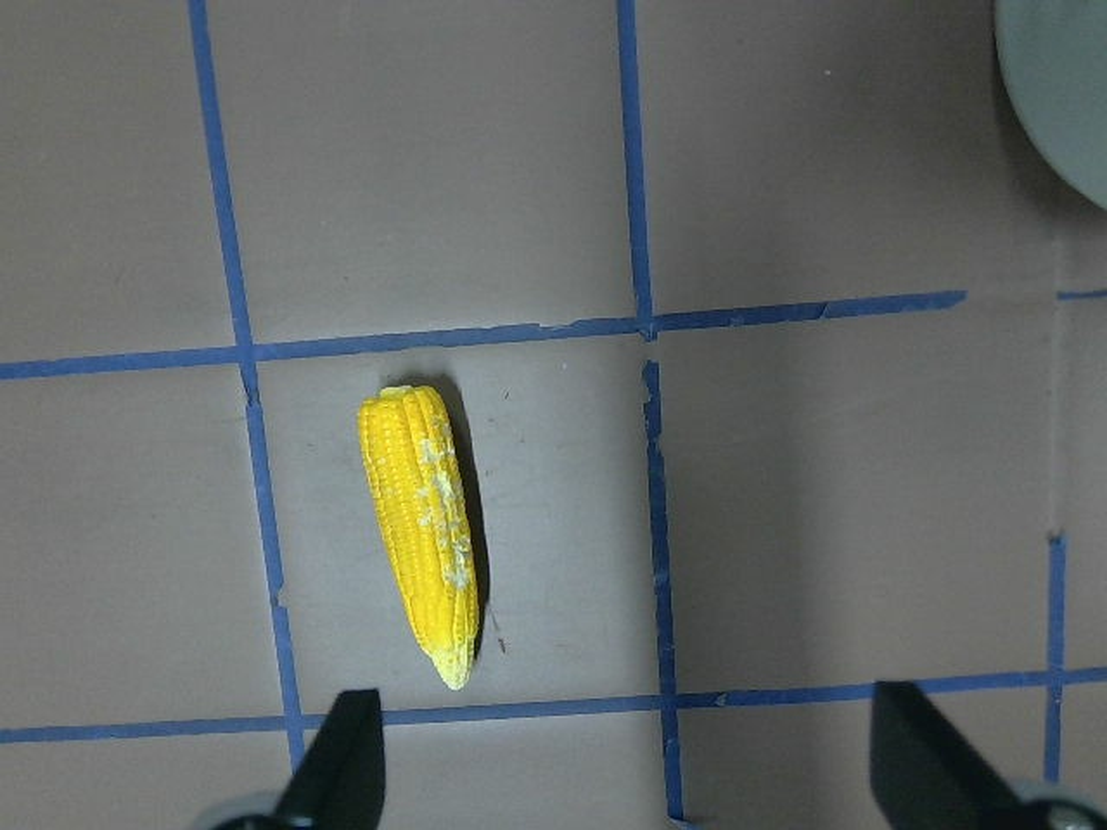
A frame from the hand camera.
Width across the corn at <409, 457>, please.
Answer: 4.8cm or so.
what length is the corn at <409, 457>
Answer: I'd guess 18.4cm.
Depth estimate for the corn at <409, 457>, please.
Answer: Approximately 43.7cm.
